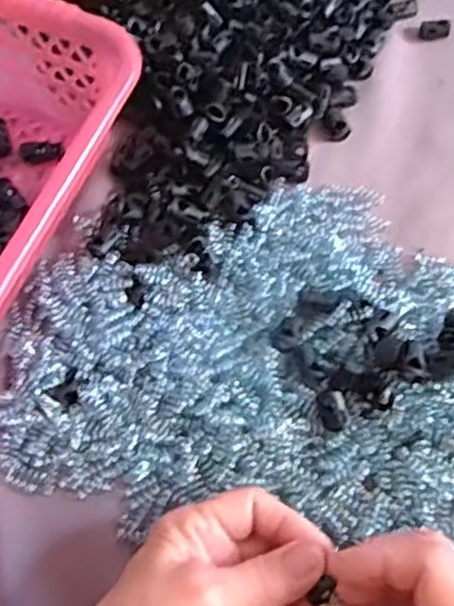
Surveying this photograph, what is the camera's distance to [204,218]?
40.0 centimetres

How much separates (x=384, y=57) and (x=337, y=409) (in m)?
0.242

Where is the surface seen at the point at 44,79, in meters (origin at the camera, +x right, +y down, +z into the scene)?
(-0.116, -0.142, 0.423)

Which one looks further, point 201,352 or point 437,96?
point 437,96

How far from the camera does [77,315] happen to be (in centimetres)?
38.2

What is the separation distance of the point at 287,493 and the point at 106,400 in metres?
0.103

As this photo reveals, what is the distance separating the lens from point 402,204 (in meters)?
0.411

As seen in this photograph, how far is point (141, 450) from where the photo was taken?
358 millimetres

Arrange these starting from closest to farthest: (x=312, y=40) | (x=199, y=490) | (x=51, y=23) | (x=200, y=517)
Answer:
(x=200, y=517) < (x=199, y=490) < (x=51, y=23) < (x=312, y=40)

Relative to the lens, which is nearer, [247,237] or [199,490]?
[199,490]

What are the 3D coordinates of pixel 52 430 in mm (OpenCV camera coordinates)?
(-91, 65, 363)

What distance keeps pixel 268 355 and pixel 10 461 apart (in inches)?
5.64

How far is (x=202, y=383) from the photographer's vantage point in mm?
359

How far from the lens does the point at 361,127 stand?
0.430 m

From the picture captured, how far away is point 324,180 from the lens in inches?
16.38

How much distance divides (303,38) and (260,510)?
28.8 cm

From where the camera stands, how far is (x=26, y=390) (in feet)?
1.204

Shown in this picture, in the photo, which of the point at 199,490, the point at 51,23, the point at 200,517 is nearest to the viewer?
the point at 200,517

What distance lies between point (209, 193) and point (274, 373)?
0.362 ft

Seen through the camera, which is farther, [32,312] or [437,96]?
[437,96]

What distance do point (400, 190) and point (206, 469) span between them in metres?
0.200

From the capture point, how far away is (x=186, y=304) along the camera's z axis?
38.2 cm

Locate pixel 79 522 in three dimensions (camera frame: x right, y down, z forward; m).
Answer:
(-0.073, 0.108, 0.352)
